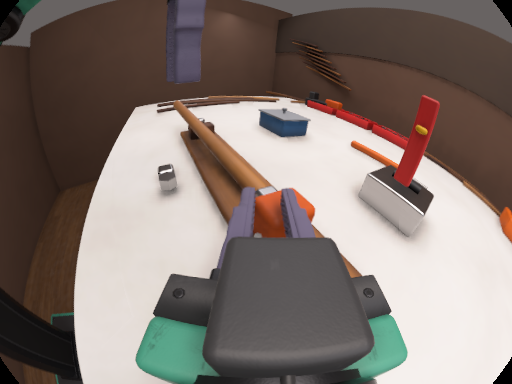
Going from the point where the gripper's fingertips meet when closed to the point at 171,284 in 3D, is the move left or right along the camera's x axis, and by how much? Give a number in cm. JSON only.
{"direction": "left", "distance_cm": 4.2}

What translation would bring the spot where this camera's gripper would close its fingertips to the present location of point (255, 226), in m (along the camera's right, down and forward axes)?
(-0.012, 0.031, 0.016)

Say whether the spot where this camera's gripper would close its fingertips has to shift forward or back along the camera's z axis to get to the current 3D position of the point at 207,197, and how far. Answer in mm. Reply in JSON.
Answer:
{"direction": "forward", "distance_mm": 89}

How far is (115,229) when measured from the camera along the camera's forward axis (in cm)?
18.6

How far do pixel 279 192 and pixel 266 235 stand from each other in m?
0.047

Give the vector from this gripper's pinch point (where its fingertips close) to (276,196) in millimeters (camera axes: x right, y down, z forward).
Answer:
(9, 1, 13)

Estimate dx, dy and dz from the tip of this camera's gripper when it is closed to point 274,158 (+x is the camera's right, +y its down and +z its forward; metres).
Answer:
(0.028, -0.074, 0.211)

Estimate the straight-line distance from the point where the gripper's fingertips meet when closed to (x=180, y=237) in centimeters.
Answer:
11.2

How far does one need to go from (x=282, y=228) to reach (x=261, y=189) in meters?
0.058

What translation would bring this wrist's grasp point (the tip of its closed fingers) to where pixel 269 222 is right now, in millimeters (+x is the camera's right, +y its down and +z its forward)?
(1, 23, -11)

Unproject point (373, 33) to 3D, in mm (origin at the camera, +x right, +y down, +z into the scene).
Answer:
(842, -1136, 765)

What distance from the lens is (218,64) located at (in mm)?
1554

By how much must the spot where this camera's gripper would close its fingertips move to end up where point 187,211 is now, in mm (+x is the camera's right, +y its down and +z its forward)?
(-101, 22, 62)

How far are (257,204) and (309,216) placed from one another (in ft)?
0.169

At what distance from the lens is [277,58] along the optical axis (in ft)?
5.731

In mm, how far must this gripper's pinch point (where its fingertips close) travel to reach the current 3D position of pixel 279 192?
23

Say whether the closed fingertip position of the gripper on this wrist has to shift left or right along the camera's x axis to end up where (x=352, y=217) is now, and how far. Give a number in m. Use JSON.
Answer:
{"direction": "right", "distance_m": 0.132}

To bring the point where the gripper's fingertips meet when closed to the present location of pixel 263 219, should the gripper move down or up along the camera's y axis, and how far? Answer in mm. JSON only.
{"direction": "down", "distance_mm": 21}

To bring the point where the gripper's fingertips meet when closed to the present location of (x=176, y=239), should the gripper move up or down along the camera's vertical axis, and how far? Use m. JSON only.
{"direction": "down", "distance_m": 0.050}

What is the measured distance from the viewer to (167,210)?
0.227m
